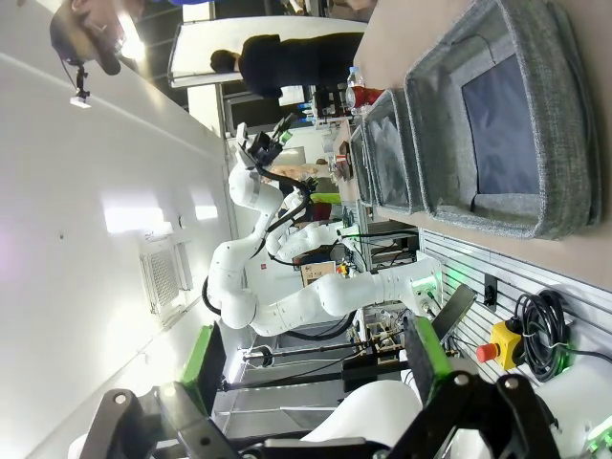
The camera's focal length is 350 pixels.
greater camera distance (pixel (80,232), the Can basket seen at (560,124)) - Pixel (80,232).
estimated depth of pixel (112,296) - 2.23 m.
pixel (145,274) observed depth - 2.81 m.
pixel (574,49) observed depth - 0.21 m.
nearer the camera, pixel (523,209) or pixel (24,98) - Pixel (523,209).
